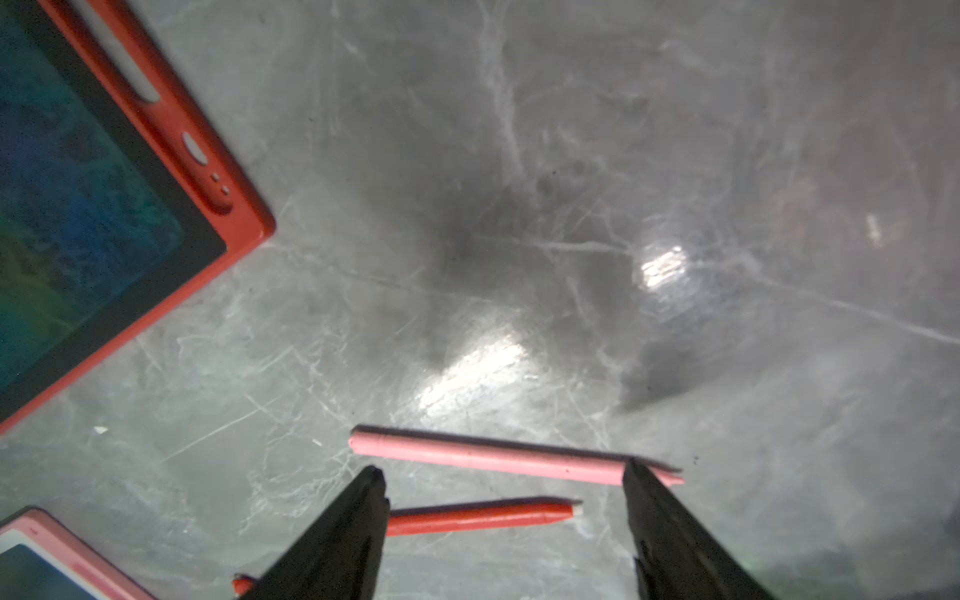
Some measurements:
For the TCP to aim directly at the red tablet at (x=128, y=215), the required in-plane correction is 11.2 centimetres to the left and 6.2 centimetres up.
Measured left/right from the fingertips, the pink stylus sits 0.4 centimetres to the left.
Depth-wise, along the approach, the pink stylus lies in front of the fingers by 2.3 centimetres.
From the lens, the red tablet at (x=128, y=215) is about 10.4 centimetres away.
